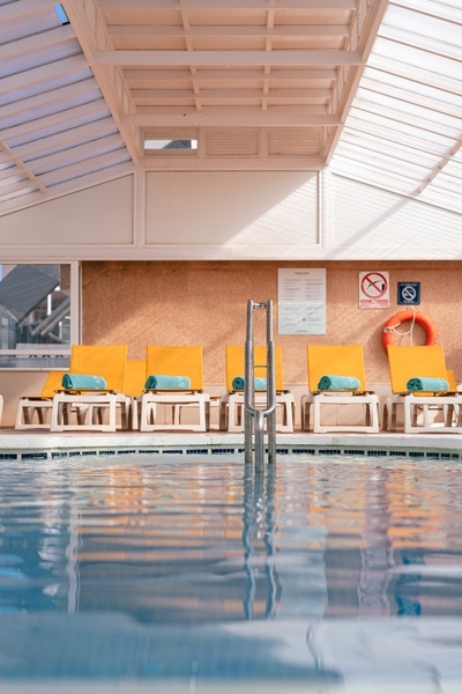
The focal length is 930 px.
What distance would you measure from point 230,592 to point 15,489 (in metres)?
2.82

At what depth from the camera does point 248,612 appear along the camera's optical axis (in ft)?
6.86

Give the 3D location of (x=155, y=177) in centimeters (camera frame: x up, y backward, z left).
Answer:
(213, -1170, 95)

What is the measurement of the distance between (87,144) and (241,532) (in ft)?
27.3

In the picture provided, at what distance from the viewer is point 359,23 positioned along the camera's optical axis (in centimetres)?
766

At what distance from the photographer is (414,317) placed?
39.0ft

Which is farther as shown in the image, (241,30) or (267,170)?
(267,170)

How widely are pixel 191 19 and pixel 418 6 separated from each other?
206cm

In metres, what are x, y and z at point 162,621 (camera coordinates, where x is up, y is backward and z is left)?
(-0.59, -2.00, 0.15)

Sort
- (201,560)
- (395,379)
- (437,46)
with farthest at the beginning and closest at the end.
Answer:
(395,379)
(437,46)
(201,560)

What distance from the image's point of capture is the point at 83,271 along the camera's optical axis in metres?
12.0

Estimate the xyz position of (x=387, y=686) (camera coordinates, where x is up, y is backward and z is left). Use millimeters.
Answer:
(-571, -1568, -264)

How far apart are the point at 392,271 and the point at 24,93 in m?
5.32

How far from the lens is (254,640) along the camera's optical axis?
6.10ft

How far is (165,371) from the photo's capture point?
31.9 feet

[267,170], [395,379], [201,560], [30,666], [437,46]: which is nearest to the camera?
[30,666]

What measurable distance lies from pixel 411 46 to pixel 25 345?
615 cm

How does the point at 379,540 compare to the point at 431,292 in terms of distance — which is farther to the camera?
the point at 431,292

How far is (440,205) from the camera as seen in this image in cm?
1155

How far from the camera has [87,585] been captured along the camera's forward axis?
237cm

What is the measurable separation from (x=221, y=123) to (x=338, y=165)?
7.74ft

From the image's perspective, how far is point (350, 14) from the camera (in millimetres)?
7988

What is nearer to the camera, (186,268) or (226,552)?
(226,552)
